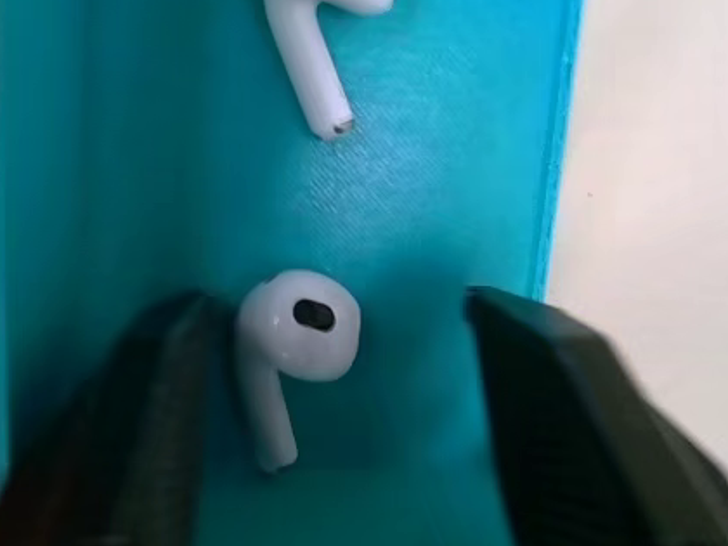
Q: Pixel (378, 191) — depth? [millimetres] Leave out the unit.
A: 107
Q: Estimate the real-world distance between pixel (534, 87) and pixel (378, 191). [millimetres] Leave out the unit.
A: 31
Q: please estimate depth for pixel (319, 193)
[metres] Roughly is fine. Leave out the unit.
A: 0.11
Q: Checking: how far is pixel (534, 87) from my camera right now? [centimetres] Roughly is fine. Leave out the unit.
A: 11
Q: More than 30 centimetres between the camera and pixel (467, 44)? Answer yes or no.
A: no
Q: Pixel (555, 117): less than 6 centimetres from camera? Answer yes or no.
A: no
